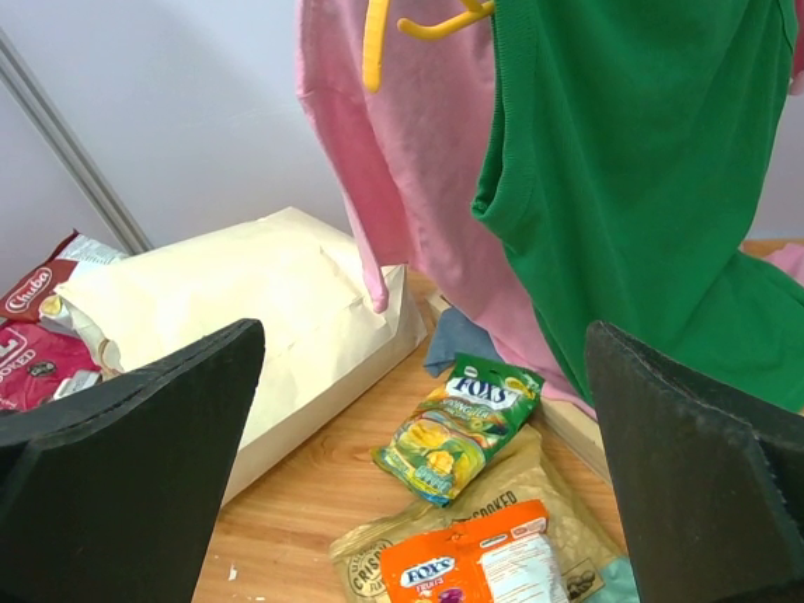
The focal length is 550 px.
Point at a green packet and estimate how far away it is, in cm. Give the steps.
Position in the image: (479, 410)
Endpoints: (406, 484), (512, 366)
Size in the image = sqrt((512 - 406)^2 + (484 - 366)^2) = 159 px
Actual size: about 15.1 cm
Distance = focal length * actual size / size in the image = 550 * 15.1 / 159 = 52.2 cm
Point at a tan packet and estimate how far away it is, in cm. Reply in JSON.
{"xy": [519, 476], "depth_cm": 46.6}
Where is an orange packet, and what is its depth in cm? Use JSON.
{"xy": [491, 560], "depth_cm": 40.2}
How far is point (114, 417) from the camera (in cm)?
8.3
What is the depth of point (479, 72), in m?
0.402
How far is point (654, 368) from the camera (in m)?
0.107
